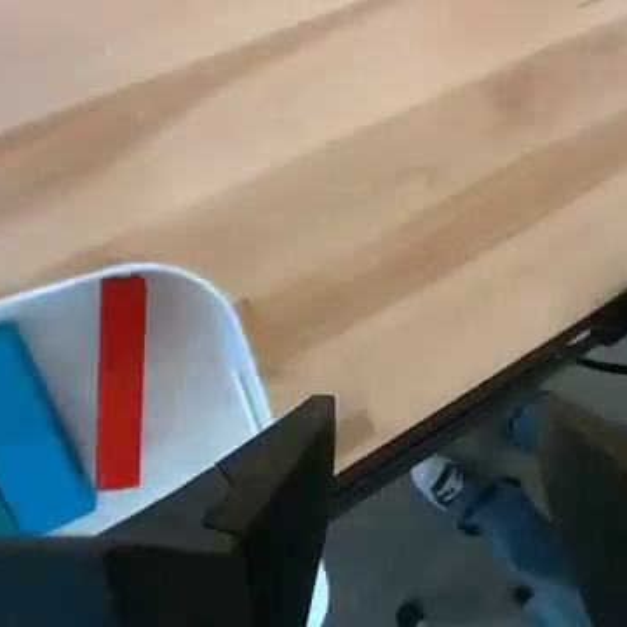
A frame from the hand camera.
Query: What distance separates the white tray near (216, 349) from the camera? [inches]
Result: about 9.3 in
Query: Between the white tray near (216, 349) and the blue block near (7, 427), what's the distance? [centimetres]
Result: about 7.8 cm
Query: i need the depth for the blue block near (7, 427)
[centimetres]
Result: about 19.7 cm
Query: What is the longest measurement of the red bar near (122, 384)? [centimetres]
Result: about 8.7 cm
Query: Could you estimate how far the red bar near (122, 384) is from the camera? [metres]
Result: about 0.223 m
